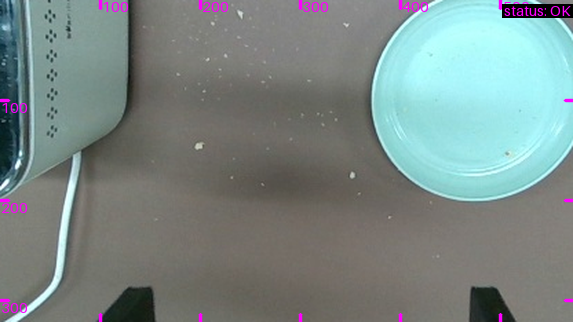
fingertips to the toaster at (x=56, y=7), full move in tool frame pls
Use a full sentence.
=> I can touch the toaster at (x=56, y=7) with my fingertips by moving 0.185 m to the left, 0.105 m up and 0.200 m forward.
